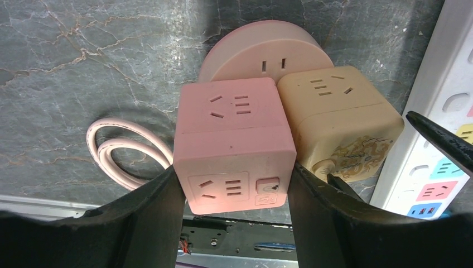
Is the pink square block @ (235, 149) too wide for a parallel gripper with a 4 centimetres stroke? Yes.
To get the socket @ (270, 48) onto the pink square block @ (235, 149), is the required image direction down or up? Down.
